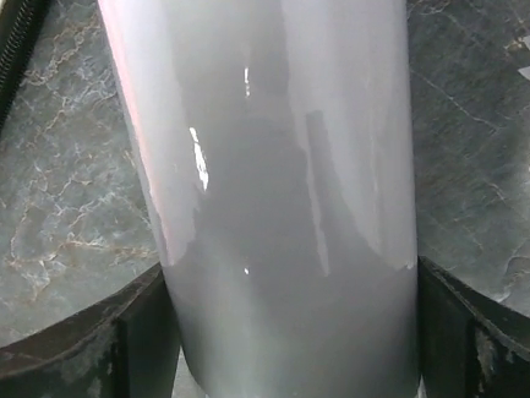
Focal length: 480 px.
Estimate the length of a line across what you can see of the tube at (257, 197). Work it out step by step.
Physical size ≈ 5.8 cm
Opposite edges: (149, 202), (413, 190)
Size in pixels = √((413 − 149)² + (202 − 190)²) = 264 px
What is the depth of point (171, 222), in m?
0.10
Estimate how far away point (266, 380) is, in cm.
10.4
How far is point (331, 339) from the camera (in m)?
0.10
